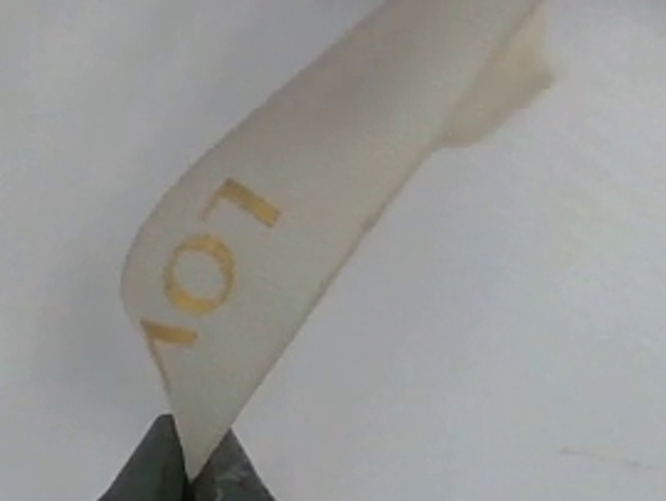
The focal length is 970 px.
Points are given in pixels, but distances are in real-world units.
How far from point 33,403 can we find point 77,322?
0.103 ft

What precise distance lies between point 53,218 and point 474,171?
0.10 m

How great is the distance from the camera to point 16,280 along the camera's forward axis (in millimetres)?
250

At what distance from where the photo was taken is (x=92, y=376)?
257 mm

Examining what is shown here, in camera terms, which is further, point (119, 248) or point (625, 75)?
point (119, 248)

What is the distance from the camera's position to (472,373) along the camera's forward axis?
24.0cm

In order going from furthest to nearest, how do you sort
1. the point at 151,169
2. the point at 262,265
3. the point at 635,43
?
the point at 151,169
the point at 635,43
the point at 262,265

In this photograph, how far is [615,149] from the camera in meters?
0.22

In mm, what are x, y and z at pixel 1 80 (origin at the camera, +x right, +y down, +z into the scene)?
(-81, -42, 230)

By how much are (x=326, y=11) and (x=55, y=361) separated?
118 millimetres

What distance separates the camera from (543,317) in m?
0.23

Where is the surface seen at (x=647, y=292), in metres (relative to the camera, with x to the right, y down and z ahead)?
(0.069, 0.010, 0.227)

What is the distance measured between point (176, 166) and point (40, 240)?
44 millimetres

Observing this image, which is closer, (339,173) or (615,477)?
(339,173)

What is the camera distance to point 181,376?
4.71 inches

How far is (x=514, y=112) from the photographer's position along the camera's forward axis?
0.22 metres

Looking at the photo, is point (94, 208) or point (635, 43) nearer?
point (635, 43)

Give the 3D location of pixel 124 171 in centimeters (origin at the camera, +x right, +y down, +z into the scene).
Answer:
(-5.1, -1.9, 23.4)

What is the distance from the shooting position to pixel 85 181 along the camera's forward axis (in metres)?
0.24

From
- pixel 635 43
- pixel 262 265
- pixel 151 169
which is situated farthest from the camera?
pixel 151 169

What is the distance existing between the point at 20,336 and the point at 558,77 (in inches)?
5.93

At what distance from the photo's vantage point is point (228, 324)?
0.386ft

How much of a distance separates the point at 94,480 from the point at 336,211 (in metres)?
0.18
